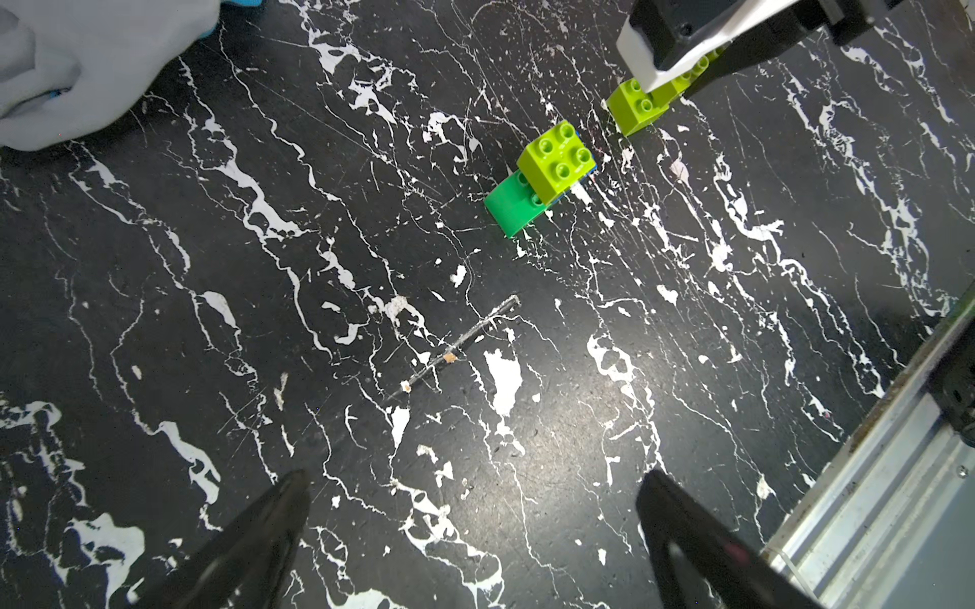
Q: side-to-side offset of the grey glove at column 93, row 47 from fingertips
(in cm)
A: 21.0 cm to the left
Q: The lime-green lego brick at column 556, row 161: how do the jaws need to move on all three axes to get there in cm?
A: 4.6 cm to the right; 6.6 cm up; 14.5 cm forward
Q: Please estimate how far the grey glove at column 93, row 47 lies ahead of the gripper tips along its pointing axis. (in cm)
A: 16.2 cm
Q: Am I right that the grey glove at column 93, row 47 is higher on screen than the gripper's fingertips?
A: yes
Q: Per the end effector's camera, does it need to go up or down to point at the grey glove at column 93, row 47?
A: up
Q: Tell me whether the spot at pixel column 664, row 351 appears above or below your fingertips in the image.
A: above
